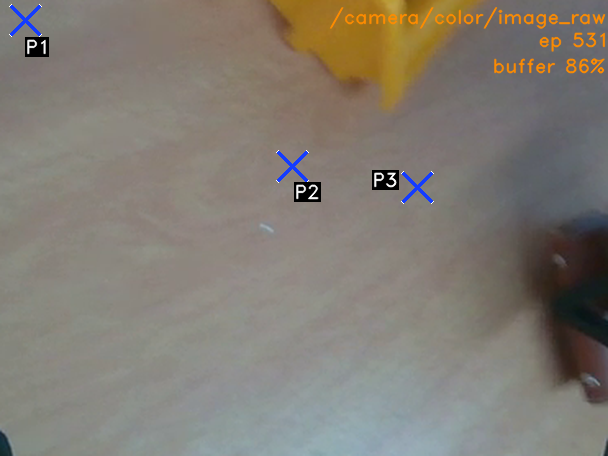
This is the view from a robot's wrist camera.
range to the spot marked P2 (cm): 33.2
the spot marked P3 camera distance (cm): 36.7
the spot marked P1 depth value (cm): 28.3
